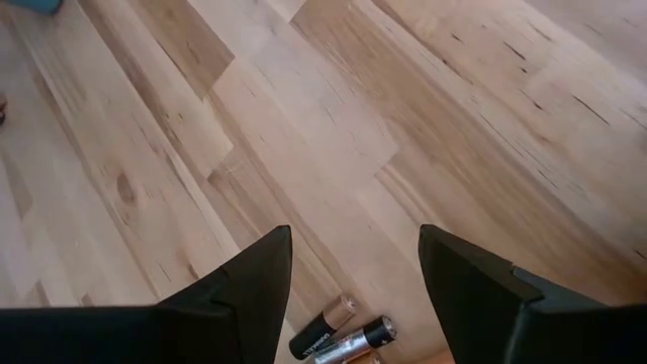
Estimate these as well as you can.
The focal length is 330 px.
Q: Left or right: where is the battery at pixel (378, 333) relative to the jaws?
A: That's right.
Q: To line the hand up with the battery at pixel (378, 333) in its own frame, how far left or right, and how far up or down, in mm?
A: It's 16mm right and 84mm down.
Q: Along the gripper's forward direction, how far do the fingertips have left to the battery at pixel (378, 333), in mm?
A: I'd say 42mm.
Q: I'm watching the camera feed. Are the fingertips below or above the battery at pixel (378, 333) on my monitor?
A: The fingertips appear above the battery at pixel (378, 333) in the photo.
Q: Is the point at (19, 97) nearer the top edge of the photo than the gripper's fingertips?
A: Yes.
